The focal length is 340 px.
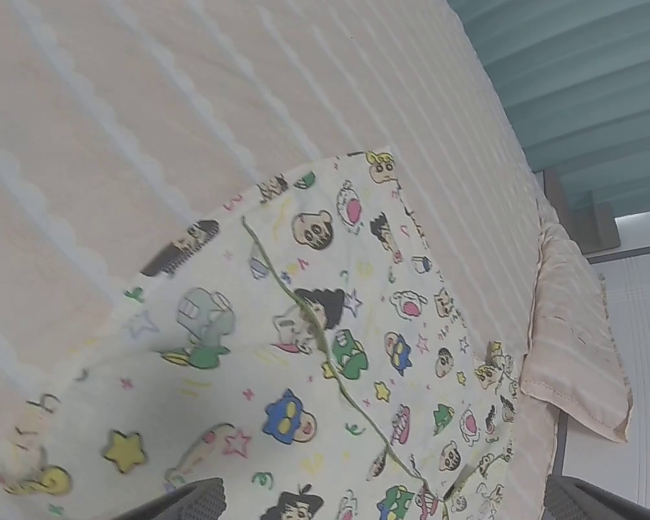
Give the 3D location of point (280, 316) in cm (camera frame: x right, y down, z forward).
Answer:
(-3.8, 4.6, 27.9)

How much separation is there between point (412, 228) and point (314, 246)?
17.2 cm

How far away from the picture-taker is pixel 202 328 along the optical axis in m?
0.230

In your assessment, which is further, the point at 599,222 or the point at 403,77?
the point at 599,222

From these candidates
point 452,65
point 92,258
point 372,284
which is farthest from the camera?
point 452,65

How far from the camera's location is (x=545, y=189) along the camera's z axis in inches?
53.64

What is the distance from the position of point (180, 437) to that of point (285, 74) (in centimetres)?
35.4

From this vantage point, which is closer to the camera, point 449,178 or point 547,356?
point 449,178

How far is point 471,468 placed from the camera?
1.228ft

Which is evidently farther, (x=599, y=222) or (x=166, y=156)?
(x=599, y=222)

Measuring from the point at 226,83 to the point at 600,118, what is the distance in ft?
5.048

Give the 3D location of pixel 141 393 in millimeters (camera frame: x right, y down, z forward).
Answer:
(-108, 72, 175)

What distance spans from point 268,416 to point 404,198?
315 mm

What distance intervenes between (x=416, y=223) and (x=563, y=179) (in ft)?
4.837

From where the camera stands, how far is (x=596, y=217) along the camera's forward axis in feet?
4.208

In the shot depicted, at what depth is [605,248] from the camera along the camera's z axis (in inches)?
46.57

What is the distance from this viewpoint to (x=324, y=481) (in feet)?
0.822

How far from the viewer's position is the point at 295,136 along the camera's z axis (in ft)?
1.122

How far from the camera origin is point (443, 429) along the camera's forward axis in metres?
0.371

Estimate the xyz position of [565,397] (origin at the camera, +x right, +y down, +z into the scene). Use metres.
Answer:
(0.574, 0.319, 0.634)

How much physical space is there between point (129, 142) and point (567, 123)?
63.05 inches

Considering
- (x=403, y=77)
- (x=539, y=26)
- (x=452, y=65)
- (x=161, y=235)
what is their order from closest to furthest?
(x=161, y=235)
(x=403, y=77)
(x=452, y=65)
(x=539, y=26)

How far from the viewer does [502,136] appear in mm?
939
